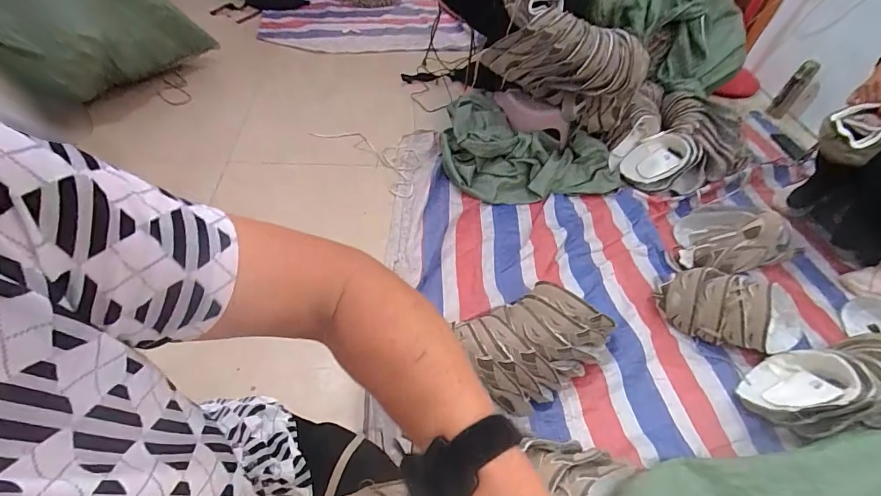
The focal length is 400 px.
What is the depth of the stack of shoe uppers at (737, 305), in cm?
95.6
